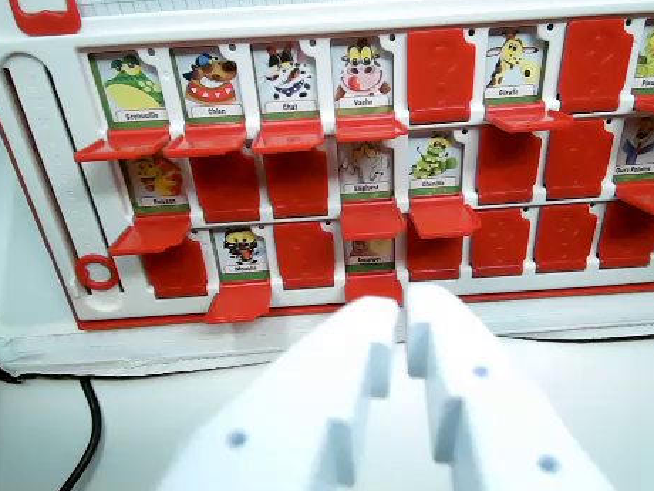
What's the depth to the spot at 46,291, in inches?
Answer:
The depth is 10.9 in.
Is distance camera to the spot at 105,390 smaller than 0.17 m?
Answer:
Nope
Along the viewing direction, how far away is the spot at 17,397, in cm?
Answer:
Somewhere near 27.2 cm.
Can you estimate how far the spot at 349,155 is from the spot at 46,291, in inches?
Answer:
Estimated: 7.2 in.
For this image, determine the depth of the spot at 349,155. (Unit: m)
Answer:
About 0.226 m.
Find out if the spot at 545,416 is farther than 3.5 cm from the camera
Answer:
Yep
